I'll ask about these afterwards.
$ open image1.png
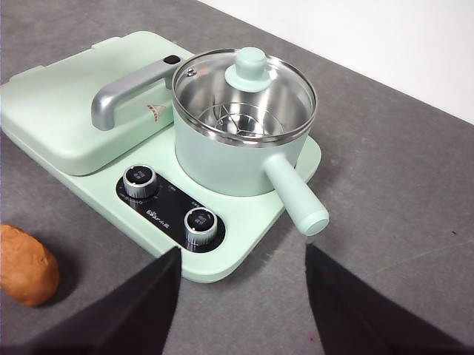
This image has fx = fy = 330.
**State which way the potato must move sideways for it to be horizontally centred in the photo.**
right

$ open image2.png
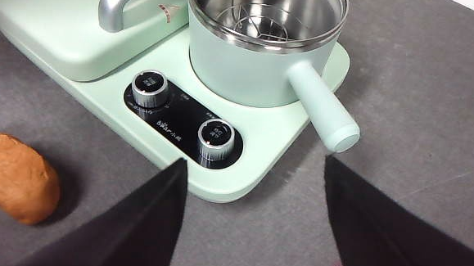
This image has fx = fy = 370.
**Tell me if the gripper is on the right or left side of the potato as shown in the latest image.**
right

